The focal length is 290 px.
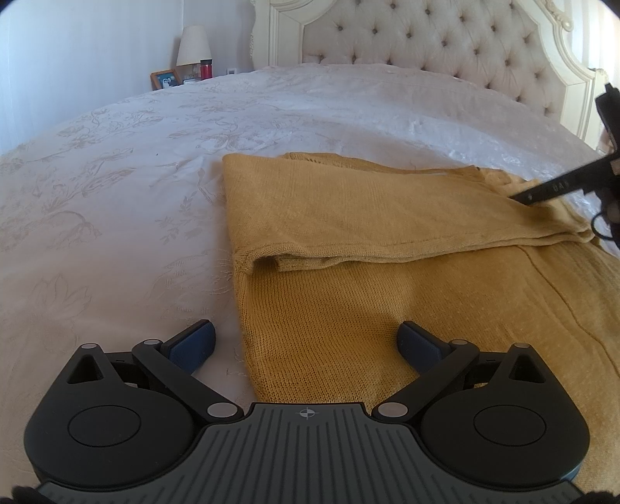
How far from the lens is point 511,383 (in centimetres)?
6.1

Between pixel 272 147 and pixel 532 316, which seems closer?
pixel 532 316

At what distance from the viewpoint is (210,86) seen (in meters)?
0.667

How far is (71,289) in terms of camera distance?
11.7 centimetres

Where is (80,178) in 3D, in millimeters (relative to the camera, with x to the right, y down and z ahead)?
(-240, -90, 224)

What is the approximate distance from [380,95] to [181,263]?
2.656ft

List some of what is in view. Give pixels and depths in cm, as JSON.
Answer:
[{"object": "bed", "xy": [135, 174], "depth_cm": 22.6}, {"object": "tufted cream headboard", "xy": [426, 35], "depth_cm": 85.7}, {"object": "red bottle", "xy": [205, 69], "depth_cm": 107.8}, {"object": "lamp", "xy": [193, 45], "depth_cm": 109.3}, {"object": "mustard-yellow knit sweater", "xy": [348, 310], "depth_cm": 12.8}]

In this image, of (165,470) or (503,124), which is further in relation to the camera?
(503,124)

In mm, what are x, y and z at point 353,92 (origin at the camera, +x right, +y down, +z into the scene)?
(135, -504, 731)

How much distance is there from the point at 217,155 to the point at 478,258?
24.3 centimetres

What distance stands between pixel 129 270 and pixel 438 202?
0.725 feet

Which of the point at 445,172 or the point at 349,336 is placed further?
the point at 445,172

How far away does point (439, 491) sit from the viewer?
0.036 meters

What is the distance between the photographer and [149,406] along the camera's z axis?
0.057 metres

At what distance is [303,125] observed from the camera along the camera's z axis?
1.178ft

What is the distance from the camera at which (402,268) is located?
0.488 feet

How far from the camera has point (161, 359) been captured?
77mm

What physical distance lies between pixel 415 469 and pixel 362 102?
0.725 meters
